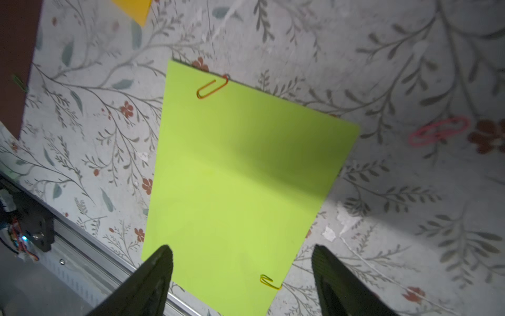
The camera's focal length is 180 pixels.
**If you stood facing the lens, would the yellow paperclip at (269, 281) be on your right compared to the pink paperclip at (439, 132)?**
Yes

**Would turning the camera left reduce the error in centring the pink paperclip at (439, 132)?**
No

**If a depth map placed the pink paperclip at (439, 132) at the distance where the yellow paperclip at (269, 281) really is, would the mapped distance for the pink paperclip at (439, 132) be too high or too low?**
Too high

